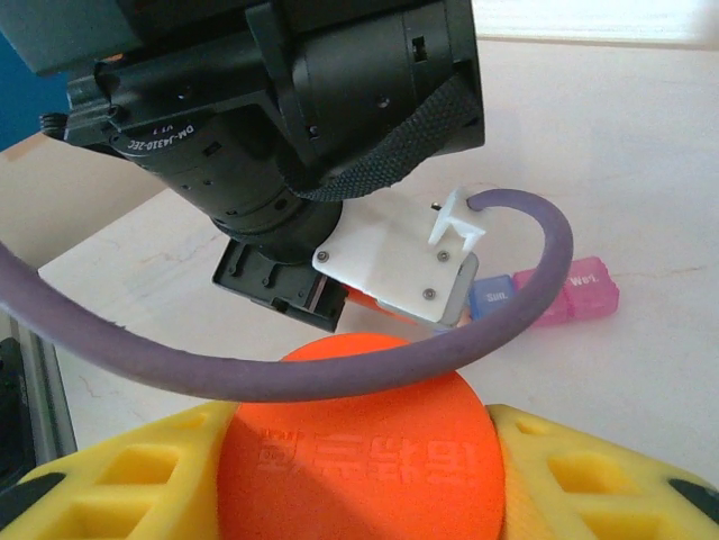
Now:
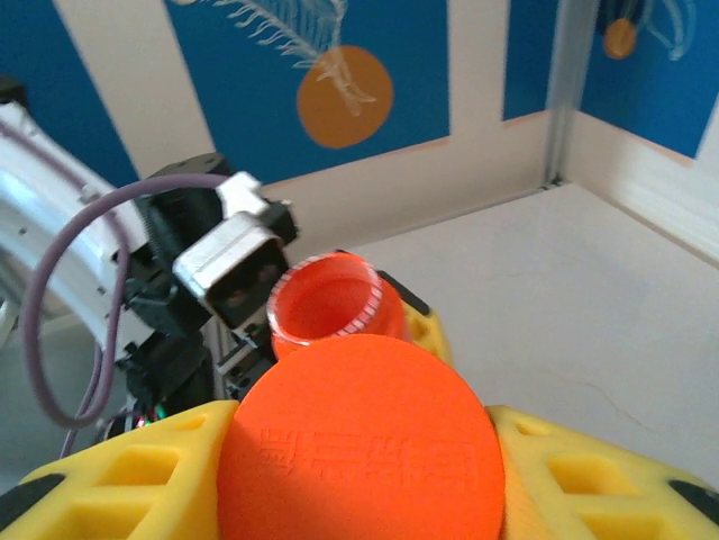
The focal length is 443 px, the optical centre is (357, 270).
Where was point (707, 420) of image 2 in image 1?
[610, 161]
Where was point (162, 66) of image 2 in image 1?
out of view
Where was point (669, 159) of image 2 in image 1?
out of view
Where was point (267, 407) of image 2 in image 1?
moved
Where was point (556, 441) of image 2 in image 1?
on the gripper
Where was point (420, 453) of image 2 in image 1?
moved
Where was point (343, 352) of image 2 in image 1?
moved
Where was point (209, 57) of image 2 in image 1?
out of view
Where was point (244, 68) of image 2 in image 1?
out of view
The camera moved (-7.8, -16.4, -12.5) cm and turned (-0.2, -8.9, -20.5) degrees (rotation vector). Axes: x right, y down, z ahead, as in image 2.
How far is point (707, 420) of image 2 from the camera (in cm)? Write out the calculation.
Match in image 1: (610, 161)
Lens distortion: small
Corrected for the turn = (610, 161) rotated by (0.2, 8.9, 20.5) degrees = (736, 266)
Shift in y = 266 - 420 = -154 px
Pixels from centre = 266 - 270 = -4 px
Depth = (focal length * move down - pixels from centre * move ahead) / shift = (443 * (-16.4) - (-4) * (-12.5)) / (-154) = (-7265.2 - 50) / (-154) = -7315.2 / (-154) = 47.5 cm
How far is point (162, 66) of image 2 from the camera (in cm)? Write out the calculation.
Match in image 1: out of view, so can't triangulate
Estimated depth: about 61.3 cm
